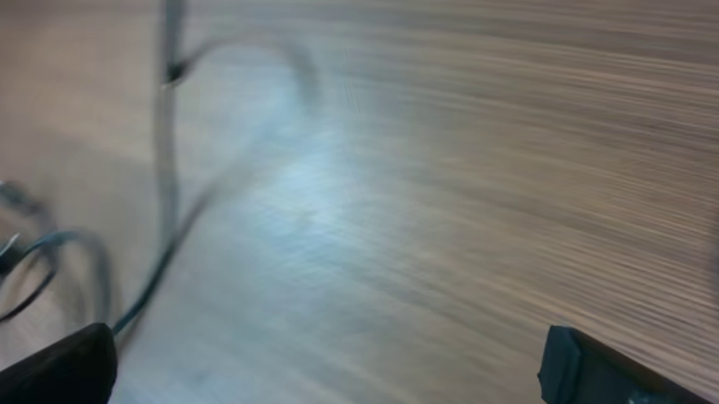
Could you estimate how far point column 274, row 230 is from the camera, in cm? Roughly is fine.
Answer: About 30 cm.
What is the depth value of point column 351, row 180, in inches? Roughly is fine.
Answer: Roughly 11 in from the viewpoint.
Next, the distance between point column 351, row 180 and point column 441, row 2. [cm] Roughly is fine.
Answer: Around 14 cm.
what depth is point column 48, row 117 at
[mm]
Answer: Depth: 430 mm.
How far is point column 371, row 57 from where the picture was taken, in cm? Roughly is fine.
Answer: Close to 31 cm.
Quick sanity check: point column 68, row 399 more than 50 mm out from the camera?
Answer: yep
